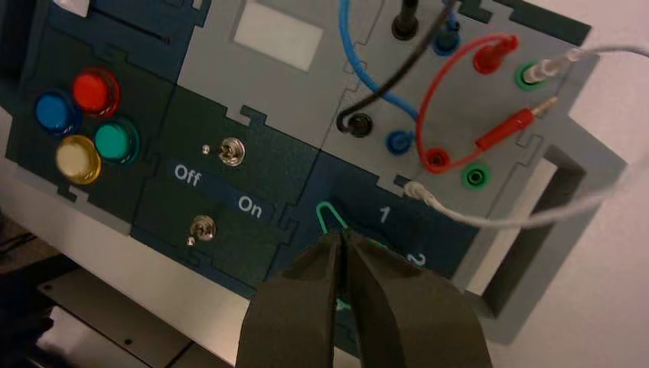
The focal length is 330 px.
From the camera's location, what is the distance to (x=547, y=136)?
16.6cm

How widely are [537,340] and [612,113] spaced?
18.5 cm

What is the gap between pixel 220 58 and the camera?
0.635 feet

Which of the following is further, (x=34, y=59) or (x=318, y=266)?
(x=34, y=59)

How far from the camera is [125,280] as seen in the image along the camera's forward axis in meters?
0.34

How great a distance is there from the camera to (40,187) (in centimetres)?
23.2

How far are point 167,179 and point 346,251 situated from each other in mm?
143

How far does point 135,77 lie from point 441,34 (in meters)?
0.18

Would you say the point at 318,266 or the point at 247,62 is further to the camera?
the point at 247,62

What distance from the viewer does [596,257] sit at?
0.25 metres

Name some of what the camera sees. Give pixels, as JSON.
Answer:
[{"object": "white wire", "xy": [490, 221]}]

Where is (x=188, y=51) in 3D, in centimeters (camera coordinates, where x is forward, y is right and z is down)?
(19.6, -7.9, -8.1)

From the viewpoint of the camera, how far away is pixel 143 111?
0.21m

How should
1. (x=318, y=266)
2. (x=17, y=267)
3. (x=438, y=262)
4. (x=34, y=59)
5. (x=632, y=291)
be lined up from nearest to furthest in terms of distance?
(x=318, y=266), (x=438, y=262), (x=34, y=59), (x=632, y=291), (x=17, y=267)

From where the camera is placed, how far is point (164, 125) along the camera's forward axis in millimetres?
206

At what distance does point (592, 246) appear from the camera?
0.25 metres

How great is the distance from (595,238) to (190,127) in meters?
0.31

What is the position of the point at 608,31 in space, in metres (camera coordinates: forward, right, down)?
(0.194, 0.173, -0.093)
